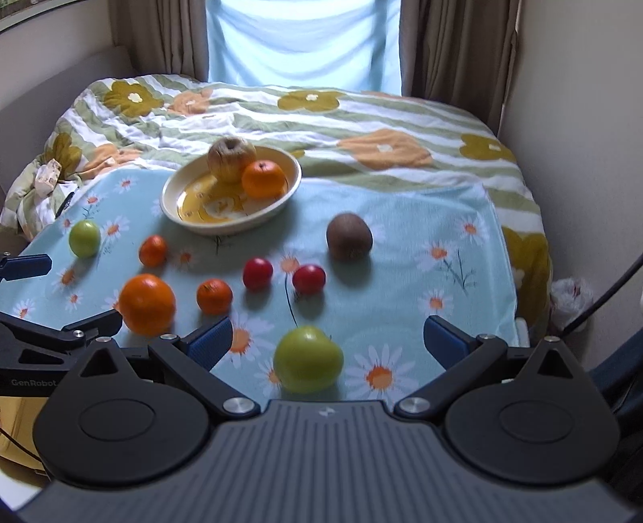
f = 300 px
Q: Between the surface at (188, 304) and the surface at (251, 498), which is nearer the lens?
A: The surface at (251, 498) sits closer.
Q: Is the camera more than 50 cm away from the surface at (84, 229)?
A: no
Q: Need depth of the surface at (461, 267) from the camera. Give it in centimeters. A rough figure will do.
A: About 32 cm from the camera.
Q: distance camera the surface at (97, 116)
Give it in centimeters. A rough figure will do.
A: 94 cm or so.
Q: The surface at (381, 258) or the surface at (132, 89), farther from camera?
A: My answer is the surface at (132, 89).
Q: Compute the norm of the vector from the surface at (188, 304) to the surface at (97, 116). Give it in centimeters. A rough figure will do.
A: Somewhere around 126 cm.
